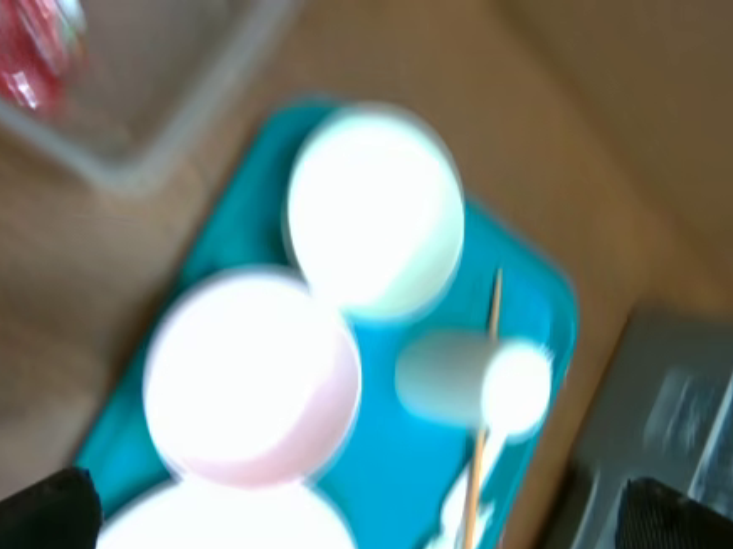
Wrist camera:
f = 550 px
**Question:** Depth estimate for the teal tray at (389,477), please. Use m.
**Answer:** 0.387 m.

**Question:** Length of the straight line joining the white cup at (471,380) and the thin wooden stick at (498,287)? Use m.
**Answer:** 0.121 m.

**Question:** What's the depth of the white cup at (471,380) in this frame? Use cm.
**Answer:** 32.7 cm.

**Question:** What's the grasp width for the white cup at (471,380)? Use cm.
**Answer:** 5.9 cm.

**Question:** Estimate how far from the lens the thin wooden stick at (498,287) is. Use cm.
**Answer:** 42.5 cm.

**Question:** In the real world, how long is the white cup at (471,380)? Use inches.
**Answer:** 4.0 in.

